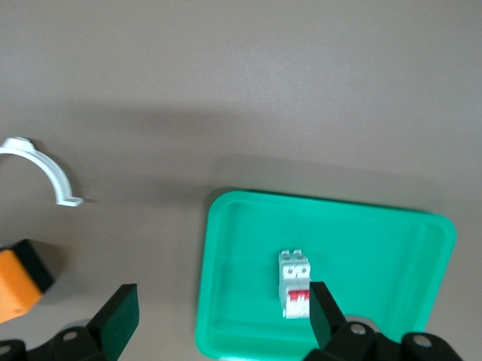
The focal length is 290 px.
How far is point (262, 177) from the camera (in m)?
0.386
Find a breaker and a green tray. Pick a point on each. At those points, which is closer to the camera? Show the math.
Breaker: pixel (295, 280), depth ≈ 37.0 cm
Green tray: pixel (380, 259), depth ≈ 42.2 cm
Compare the depths: 37.0 < 42.2
Answer: breaker
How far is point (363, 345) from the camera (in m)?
0.095
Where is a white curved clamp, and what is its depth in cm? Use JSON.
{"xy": [17, 146], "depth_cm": 35.5}
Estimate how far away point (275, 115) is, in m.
0.365
